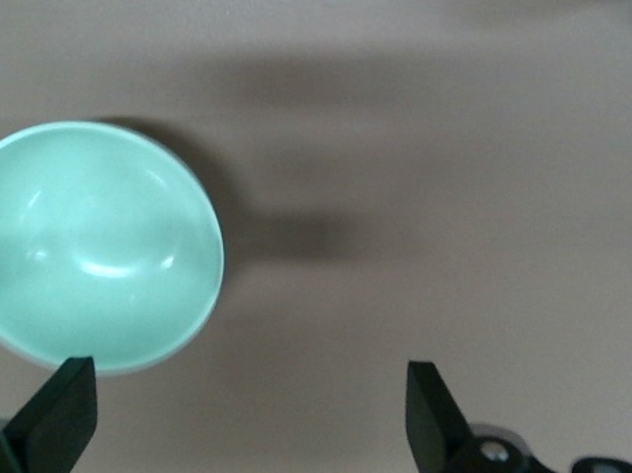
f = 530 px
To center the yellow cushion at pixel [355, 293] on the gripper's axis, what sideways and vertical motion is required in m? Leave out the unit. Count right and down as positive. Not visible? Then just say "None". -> None
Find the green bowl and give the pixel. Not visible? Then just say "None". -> [86, 244]
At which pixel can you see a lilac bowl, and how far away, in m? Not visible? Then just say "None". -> None
